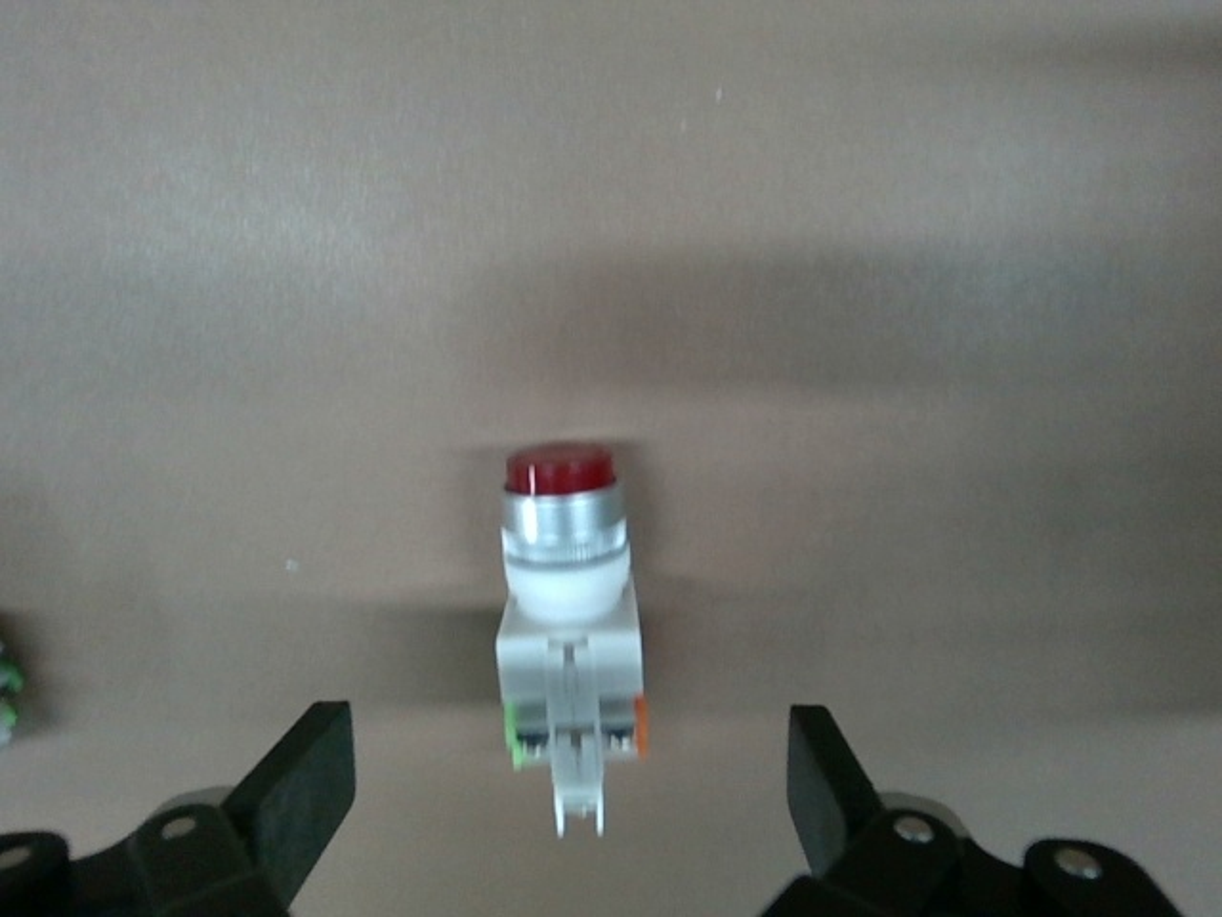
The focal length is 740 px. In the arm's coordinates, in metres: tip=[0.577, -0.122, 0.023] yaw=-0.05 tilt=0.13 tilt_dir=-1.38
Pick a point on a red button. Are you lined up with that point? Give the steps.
Red button: pixel (566, 629)
Where the gripper would land: (570, 746)
Error right in the image ≈ 0.001 m
Error up in the image ≈ 0.029 m
Image right, in the arm's axes = (cos(yaw), sin(yaw)) = (cos(-0.05), sin(-0.05)) = (0.999, -0.050)
Image up, in the arm's axes = (-sin(yaw), cos(yaw)) = (0.050, 0.999)
Move = error right × image right + error up × image up = 0.001 × (0.999, -0.050) + 0.029 × (0.050, 0.999) = (0.002, 0.029) m
Target = tip + move = (0.577, -0.122) + (0.002, 0.029) = (0.579, -0.093) m
Length of the move = √(0.002² + 0.029²) = 0.029 m
Lined up (within 0.02 m)? 0.029 ≥ 0.02, so no
